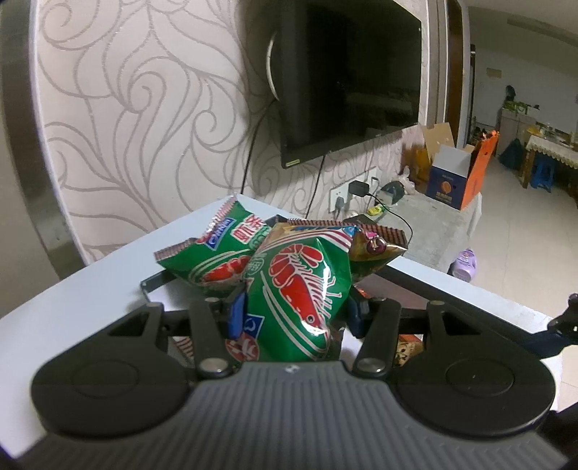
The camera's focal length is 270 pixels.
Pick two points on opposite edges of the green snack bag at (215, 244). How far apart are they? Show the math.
True span ≈ 8.1 cm
Endpoints: (185, 280), (246, 210)
Span in pixels = √((246 − 185)² + (280 − 210)²) = 93 px
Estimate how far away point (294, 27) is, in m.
0.454
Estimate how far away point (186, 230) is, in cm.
36.1
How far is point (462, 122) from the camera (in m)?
2.579
